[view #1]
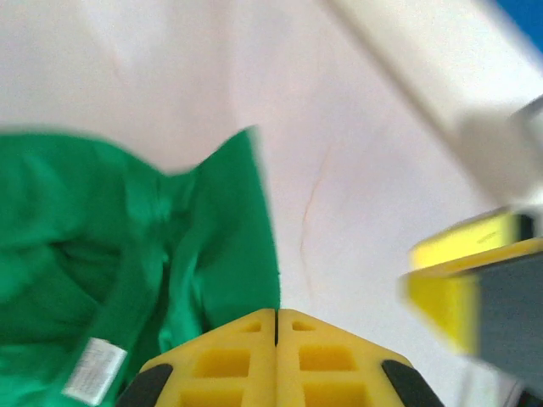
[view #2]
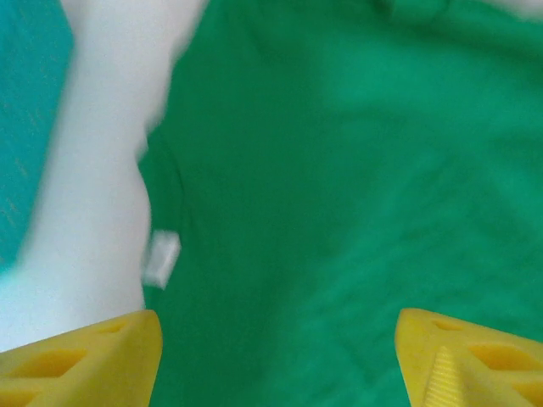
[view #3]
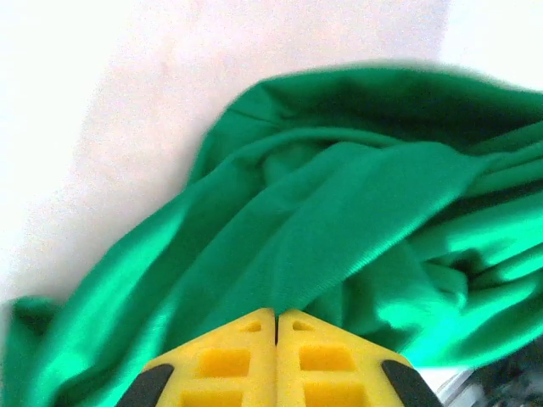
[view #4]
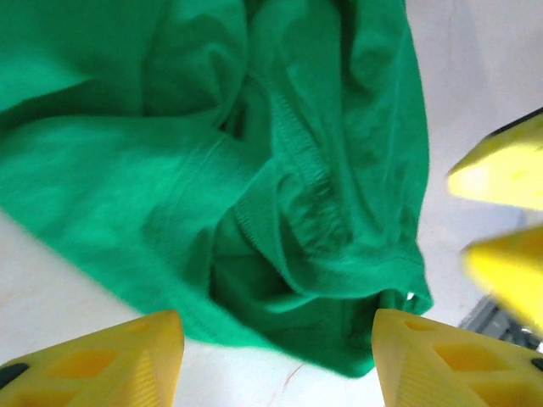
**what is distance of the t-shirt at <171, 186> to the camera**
12.8cm

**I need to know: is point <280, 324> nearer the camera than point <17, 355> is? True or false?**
False

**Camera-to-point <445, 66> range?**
31.8cm

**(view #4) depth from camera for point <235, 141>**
13.0cm

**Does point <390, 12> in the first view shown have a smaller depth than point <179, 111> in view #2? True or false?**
False

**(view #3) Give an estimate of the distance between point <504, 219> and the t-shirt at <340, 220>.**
5.5cm

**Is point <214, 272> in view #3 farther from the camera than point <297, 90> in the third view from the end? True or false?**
False

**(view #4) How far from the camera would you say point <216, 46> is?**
14.8cm

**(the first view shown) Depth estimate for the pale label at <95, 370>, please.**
19.1cm

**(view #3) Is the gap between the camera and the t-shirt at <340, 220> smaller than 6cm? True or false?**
False

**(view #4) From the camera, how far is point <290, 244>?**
17.5cm

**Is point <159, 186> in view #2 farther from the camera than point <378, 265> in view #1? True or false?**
False

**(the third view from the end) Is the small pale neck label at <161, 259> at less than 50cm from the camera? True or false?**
True

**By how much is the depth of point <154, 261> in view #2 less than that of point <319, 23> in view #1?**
26.2cm

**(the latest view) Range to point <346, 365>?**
18.8cm

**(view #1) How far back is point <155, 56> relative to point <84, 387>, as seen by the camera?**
17.6cm

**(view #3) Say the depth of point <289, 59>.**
27.4cm

